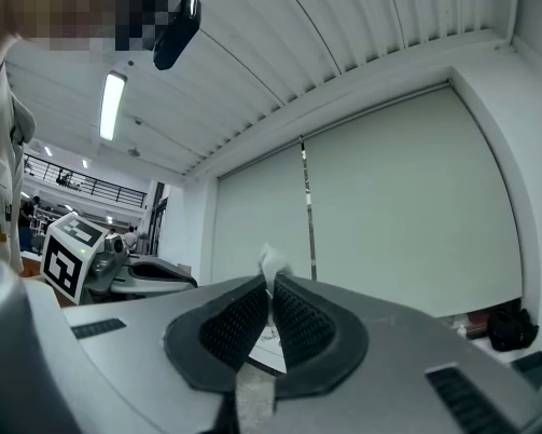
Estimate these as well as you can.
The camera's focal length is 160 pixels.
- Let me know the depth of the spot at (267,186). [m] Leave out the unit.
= 2.076
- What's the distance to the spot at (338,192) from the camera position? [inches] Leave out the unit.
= 58.2
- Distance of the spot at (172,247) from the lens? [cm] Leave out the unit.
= 329.3
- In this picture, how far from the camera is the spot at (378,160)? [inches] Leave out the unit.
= 49.9
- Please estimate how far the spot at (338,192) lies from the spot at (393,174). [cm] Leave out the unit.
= 52.5
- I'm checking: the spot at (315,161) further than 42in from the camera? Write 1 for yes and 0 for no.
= 1
